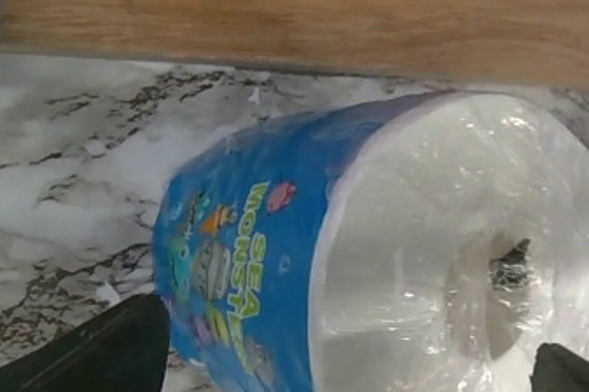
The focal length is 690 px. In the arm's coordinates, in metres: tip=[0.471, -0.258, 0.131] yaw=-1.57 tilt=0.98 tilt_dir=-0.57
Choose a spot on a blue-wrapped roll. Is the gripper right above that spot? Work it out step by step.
Blue-wrapped roll: at (383, 308)
Spot straight below the gripper: (310, 352)
Offset right in the picture ≈ 0.016 m
Offset up in the picture ≈ 0.009 m
Picture right, in the arm's axes = (cos(yaw), sin(yaw)) = (cos(-1.57), sin(-1.57)) = (0.001, -1.000)
Picture up, in the arm's axes = (-sin(yaw), cos(yaw)) = (1.000, 0.001)
Move = offset right × picture right + offset up × picture up = 0.016 × (0.001, -1.000) + 0.009 × (1.000, 0.001) = (0.009, -0.016) m
New position = tip + move = (0.471, -0.258) + (0.009, -0.016) = (0.480, -0.274) m
Length of the move = √(0.009² + (-0.016)²) = 0.018 m
Lined up (within 0.02 m)? 0.018 < 0.02, so yes
